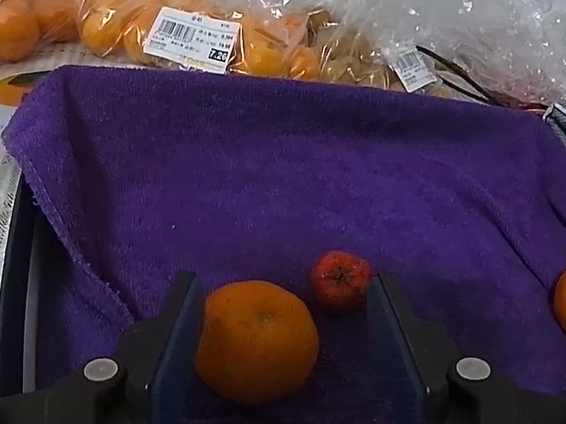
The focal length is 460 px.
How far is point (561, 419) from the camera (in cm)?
6.4
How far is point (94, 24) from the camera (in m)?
0.274
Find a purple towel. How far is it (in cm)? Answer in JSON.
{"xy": [152, 172], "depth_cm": 20.3}
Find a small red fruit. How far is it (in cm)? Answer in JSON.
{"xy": [340, 275], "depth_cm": 16.3}
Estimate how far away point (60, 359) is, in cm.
12.2
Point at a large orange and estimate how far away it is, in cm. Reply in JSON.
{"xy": [258, 343], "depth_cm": 12.4}
